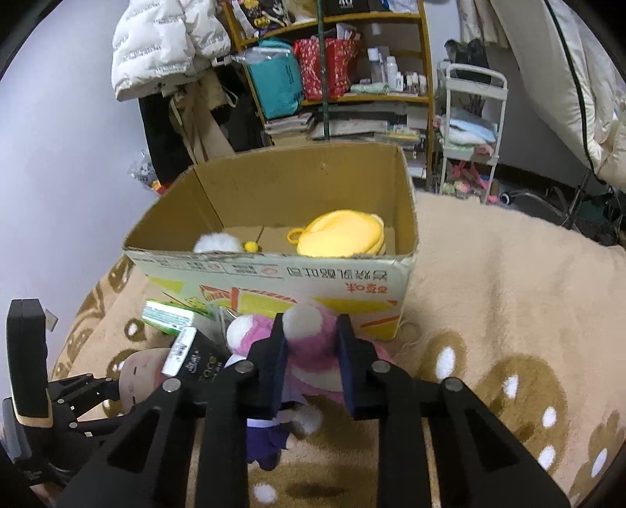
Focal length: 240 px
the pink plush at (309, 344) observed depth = 4.1 inches
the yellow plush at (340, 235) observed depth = 8.7 inches
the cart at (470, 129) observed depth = 22.2 inches
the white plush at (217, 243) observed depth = 9.8 inches
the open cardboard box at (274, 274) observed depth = 5.7 inches
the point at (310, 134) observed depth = 35.4 inches
